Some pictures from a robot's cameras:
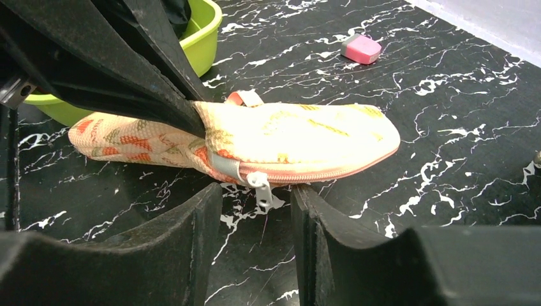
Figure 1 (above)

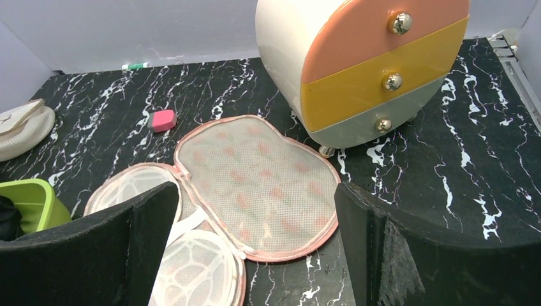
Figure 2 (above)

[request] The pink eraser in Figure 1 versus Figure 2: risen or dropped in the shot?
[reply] risen
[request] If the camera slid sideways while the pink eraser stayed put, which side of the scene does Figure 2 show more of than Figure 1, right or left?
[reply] right
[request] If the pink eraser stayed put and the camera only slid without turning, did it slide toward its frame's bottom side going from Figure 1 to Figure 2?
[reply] no
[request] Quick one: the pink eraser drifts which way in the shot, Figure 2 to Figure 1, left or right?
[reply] right
